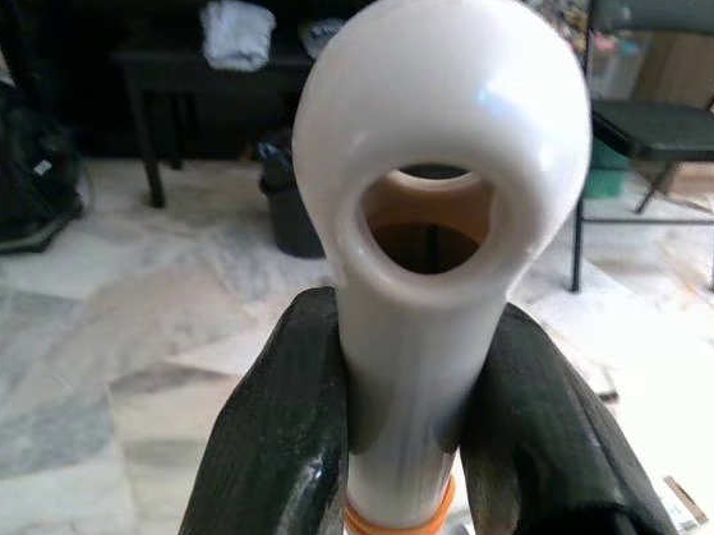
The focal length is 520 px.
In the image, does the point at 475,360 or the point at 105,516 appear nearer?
the point at 475,360

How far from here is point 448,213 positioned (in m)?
0.07

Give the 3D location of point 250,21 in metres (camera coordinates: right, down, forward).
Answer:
(-0.263, -0.613, 1.293)

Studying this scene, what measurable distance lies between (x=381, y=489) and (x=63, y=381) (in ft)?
3.54

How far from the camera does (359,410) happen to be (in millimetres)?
76

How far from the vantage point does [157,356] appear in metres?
1.06

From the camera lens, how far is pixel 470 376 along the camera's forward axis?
6.9cm

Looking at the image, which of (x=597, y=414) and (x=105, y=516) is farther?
(x=105, y=516)

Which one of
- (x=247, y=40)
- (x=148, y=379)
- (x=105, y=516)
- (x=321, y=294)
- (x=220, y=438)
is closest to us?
(x=220, y=438)

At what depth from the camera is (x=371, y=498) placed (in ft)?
0.31

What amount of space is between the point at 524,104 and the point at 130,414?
3.379 feet

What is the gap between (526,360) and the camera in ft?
0.23

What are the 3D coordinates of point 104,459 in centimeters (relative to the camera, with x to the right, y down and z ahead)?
(-42.9, 32.5, 87.7)

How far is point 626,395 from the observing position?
1.06 m

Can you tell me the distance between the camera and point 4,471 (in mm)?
854

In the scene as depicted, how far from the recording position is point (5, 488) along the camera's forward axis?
83.4cm

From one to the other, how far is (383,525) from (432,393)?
0.149ft

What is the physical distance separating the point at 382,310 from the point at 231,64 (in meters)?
1.34

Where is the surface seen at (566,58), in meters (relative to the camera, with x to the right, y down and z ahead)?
(0.026, -0.026, 0.063)

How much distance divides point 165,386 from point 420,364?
40.64 inches

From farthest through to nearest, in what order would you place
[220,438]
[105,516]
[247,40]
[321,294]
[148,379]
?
[247,40]
[148,379]
[105,516]
[321,294]
[220,438]

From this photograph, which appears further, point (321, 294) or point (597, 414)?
point (321, 294)
